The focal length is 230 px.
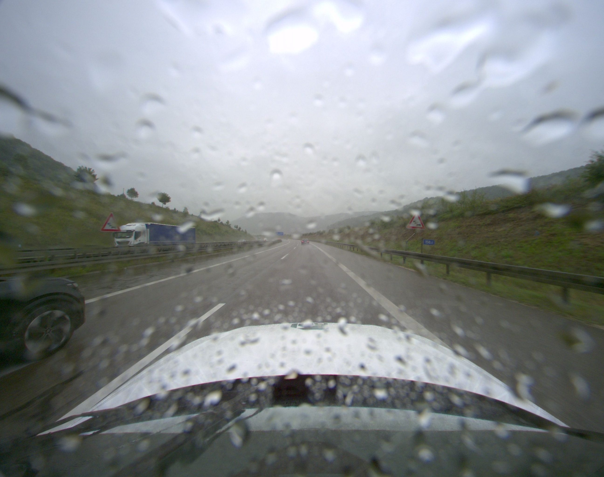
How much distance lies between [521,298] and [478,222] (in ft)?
43.9

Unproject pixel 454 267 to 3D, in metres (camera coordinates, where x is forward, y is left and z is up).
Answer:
(10.48, -6.86, -1.38)

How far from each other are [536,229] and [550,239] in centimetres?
152

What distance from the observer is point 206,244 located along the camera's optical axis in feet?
77.9

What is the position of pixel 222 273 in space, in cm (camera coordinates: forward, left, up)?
(1040, 385, -166)

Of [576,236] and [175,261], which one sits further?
[175,261]

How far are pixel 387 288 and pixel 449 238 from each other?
1323 centimetres

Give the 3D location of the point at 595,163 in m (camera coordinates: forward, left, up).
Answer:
(10.35, -13.23, 3.32)

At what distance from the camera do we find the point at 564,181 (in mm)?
12411

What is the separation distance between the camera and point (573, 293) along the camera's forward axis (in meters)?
6.26

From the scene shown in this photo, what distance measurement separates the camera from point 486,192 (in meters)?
18.8

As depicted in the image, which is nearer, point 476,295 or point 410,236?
point 476,295

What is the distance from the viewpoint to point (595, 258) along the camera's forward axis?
7.34 meters

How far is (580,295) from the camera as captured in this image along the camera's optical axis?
616cm

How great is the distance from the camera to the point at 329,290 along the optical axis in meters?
6.53

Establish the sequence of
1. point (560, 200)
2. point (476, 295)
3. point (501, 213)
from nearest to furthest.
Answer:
point (476, 295)
point (560, 200)
point (501, 213)

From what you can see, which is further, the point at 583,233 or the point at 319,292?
the point at 583,233

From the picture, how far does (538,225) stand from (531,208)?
9.60 ft

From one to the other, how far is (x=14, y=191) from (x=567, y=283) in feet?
220

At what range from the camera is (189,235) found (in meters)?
42.5

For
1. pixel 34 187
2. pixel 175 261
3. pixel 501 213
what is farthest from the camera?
pixel 34 187

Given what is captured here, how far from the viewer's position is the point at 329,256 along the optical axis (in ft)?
62.5

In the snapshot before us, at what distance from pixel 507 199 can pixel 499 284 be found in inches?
472
